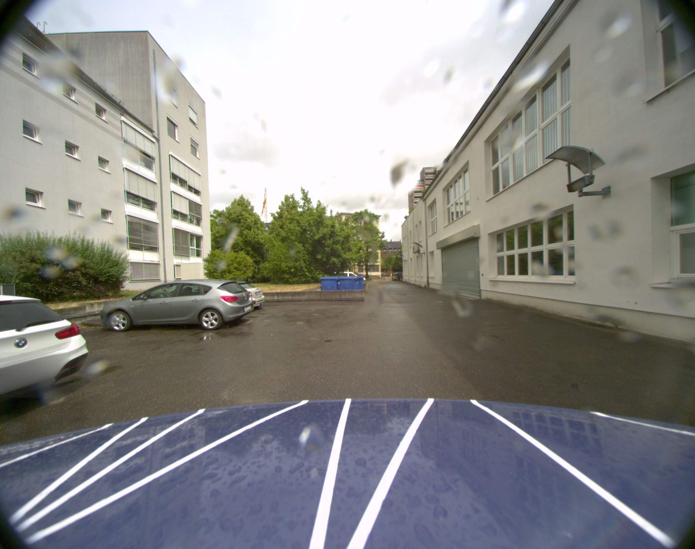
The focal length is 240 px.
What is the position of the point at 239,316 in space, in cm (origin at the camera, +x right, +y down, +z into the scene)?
(-331, 118, 738)

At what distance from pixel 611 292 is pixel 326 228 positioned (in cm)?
1890

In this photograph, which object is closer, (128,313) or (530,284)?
(128,313)

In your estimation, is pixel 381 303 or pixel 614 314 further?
pixel 381 303

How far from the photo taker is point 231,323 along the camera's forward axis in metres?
7.12

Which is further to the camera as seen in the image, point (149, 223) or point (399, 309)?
point (149, 223)

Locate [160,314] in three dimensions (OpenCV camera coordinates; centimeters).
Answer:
(-538, 108, 698)

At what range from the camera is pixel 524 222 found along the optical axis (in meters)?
8.65

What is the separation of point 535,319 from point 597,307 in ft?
5.66

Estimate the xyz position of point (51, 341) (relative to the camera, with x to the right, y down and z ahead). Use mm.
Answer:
(-3816, 819, 3131)

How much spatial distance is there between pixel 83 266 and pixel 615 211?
51.4 feet

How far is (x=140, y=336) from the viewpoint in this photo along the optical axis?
7.23 m

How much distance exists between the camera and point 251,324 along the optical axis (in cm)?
838

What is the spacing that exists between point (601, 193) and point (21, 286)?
16604mm

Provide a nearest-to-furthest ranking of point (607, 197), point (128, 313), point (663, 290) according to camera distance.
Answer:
1. point (663, 290)
2. point (607, 197)
3. point (128, 313)

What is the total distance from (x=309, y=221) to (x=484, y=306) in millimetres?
15129

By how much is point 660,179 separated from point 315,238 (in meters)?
17.8

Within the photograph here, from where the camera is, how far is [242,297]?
25.9 ft

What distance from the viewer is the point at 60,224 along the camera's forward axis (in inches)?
480

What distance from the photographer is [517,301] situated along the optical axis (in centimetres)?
932

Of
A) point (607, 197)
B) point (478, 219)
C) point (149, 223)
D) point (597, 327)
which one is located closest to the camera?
point (607, 197)

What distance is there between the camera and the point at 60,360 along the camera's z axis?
10.5 ft

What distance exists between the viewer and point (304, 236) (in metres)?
21.1
